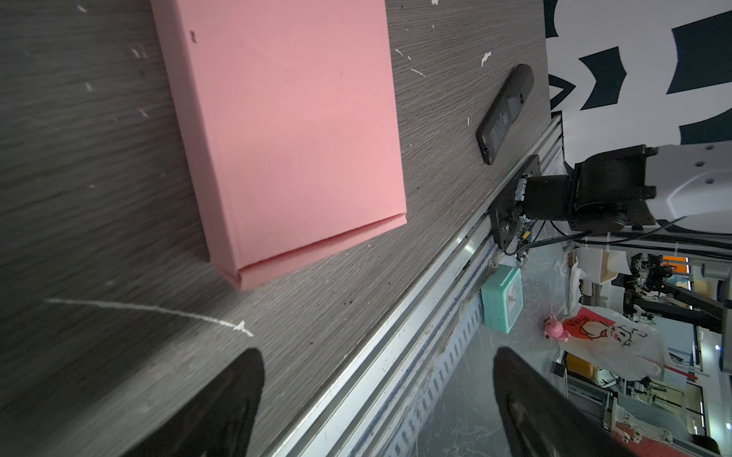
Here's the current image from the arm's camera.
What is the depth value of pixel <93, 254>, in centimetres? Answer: about 10.0 cm
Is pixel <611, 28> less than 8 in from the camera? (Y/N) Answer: N
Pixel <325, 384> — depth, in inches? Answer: about 7.0 in
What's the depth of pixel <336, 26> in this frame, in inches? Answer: about 4.8 in
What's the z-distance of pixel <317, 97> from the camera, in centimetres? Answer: about 11.7 cm
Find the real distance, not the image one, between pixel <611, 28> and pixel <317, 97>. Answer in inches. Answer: about 25.2 in
